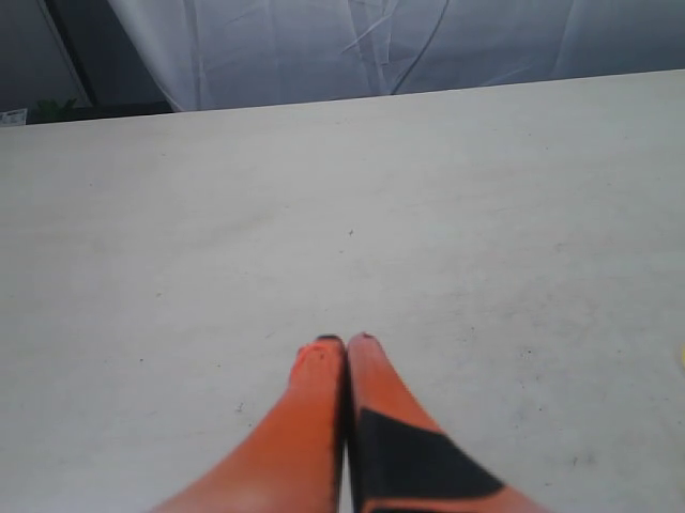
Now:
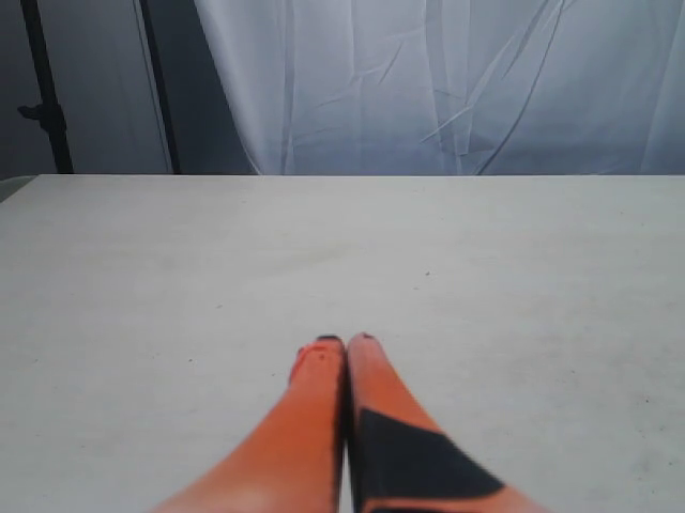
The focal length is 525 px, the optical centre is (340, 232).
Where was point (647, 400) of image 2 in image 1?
[529, 350]
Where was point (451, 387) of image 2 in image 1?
hidden
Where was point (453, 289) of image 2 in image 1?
[374, 248]
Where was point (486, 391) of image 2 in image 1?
[401, 359]
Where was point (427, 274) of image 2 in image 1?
[351, 232]
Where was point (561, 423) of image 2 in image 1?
[460, 383]
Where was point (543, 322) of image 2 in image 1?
[451, 278]
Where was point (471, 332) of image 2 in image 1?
[390, 297]
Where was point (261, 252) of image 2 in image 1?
[191, 222]
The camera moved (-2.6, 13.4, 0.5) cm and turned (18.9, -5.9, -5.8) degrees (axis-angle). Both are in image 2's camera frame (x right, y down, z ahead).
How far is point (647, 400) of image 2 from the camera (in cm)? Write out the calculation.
In image 1: (529, 350)
Lens distortion: small
Corrected for the turn = (529, 350) rotated by (-18.9, 5.9, 5.8) degrees = (603, 593)
Parallax in y = 593 − 400 = 193 px
Pixels from centre = 593 − 232 = 361 px
Depth = (focal length × move down − pixels from centre × move ahead) / parallax = (525 × 13.4 − 361 × 0.5) / 193 = (7035 − 180.5) / 193 = 6854.5 / 193 = 35.5 cm
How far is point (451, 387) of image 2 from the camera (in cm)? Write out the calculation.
In image 1: hidden, so can't triangulate
Depth ≈ 36.7 cm
